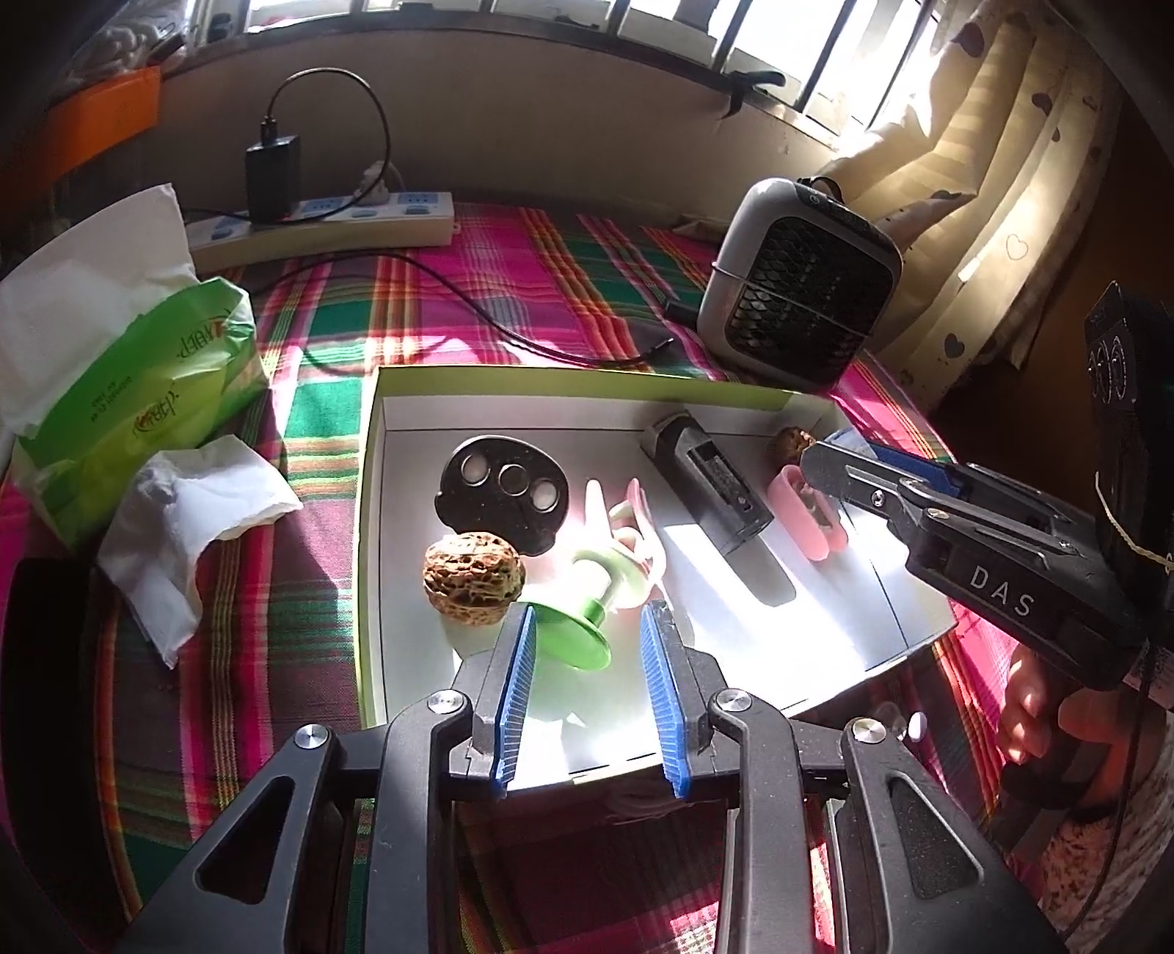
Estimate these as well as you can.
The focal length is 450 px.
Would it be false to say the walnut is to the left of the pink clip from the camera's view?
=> no
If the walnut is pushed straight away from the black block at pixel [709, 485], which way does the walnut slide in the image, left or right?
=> left
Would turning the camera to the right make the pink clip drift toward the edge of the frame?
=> no
